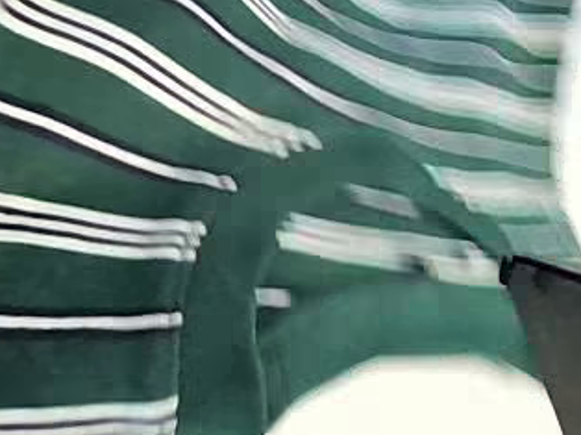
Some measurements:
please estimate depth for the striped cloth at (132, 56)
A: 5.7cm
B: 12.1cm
B
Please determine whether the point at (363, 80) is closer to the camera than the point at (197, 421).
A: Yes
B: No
B
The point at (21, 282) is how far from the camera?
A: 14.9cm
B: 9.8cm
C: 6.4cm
B
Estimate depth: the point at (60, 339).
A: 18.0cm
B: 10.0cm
B
